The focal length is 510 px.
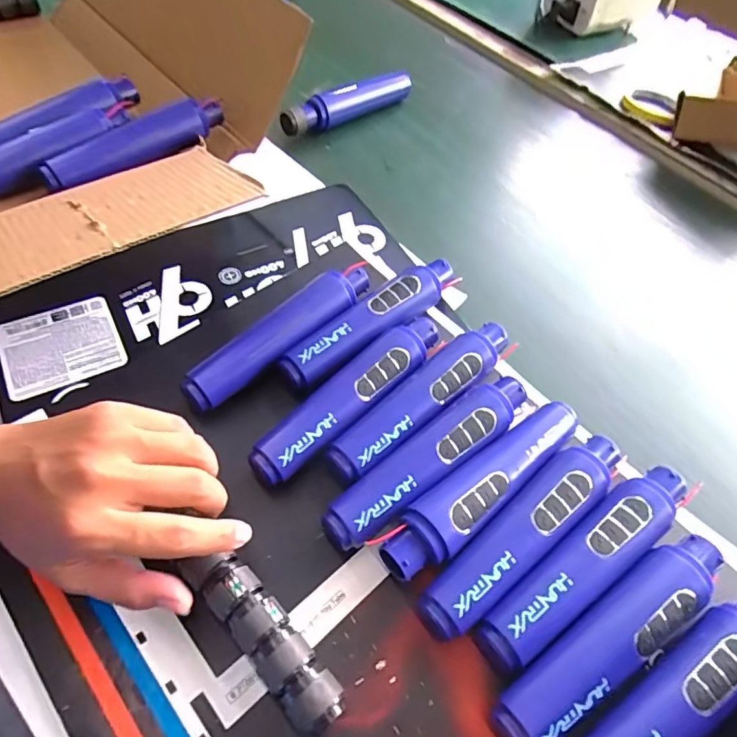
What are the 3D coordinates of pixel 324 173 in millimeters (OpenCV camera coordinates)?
(-50, -223, 589)

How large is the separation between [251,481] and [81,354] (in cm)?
17.4

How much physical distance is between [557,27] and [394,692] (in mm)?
957

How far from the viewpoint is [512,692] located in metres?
0.28

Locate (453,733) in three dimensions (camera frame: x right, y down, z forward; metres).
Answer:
(0.047, 0.201, 0.283)

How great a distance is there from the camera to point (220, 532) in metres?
0.28

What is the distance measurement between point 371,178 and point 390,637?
18.83 inches

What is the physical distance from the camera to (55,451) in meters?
0.26

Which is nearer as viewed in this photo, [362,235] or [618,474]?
[618,474]

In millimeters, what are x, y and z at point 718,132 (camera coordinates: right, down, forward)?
(440, -297, 644)

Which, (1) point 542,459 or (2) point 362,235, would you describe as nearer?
(1) point 542,459

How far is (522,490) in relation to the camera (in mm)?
340

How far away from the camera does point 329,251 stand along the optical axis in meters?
0.49

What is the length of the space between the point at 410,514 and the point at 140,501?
15.7 cm

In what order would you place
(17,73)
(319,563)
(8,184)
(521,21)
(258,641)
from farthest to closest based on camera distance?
1. (521,21)
2. (17,73)
3. (8,184)
4. (319,563)
5. (258,641)

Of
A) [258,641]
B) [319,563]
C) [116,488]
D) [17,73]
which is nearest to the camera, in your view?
[116,488]

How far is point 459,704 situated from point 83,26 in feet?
2.82

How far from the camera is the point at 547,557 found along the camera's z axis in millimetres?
316

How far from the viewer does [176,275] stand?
0.46 metres

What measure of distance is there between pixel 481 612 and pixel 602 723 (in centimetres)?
8.1

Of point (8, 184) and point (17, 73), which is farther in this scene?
point (17, 73)

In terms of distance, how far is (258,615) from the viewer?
28.4 cm

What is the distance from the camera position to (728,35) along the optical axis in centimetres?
88.0
